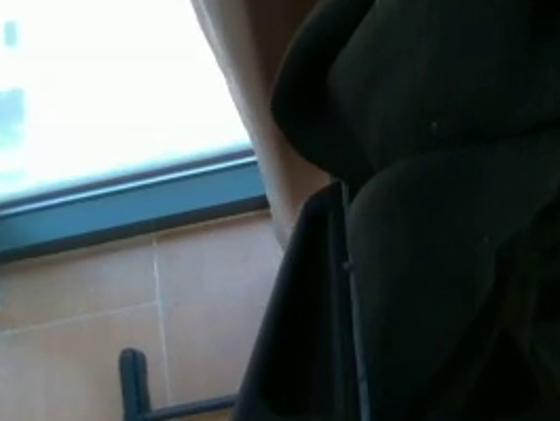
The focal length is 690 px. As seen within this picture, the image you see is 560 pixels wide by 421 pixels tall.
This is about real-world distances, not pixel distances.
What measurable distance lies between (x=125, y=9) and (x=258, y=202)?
485 mm

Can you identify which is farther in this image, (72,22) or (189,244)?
(189,244)

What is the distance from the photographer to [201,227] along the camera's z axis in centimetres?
134.6

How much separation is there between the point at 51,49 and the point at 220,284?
51.6 centimetres

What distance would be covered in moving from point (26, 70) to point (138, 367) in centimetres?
53.0

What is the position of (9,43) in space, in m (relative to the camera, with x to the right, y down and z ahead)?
(-0.359, -0.222, 0.948)

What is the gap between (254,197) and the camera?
4.246 ft

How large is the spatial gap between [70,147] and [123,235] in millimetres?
208

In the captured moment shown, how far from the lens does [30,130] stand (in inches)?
45.15

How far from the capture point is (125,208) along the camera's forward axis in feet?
4.32

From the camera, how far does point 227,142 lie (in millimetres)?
1300

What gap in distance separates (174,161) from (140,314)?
0.949 feet

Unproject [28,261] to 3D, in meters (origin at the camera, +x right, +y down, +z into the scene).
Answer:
(-0.489, 0.099, 1.374)

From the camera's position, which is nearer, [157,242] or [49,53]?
[49,53]

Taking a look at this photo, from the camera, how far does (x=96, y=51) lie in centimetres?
99.8

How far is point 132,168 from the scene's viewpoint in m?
1.32

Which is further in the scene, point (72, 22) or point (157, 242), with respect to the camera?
point (157, 242)

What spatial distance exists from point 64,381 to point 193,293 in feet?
0.91

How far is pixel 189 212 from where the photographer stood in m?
1.31

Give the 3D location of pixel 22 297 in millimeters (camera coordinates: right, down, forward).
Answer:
(-491, 165, 1343)

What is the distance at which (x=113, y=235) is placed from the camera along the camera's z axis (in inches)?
52.52
